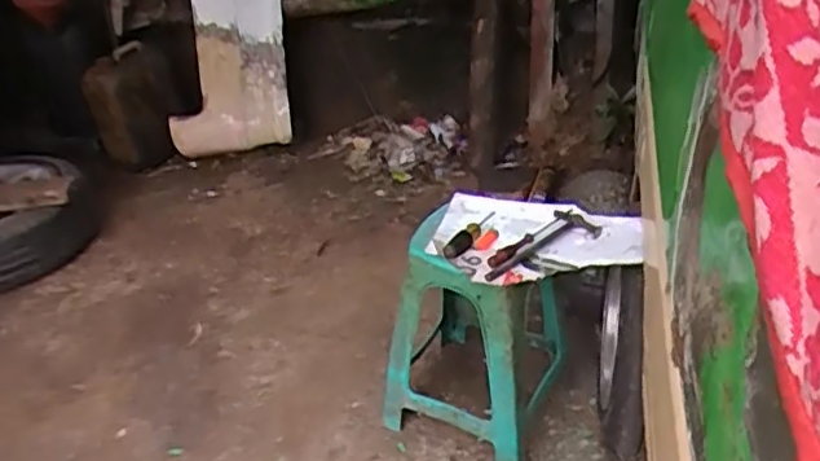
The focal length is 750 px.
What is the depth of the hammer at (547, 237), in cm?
140.5
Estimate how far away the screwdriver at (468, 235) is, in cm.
145.1
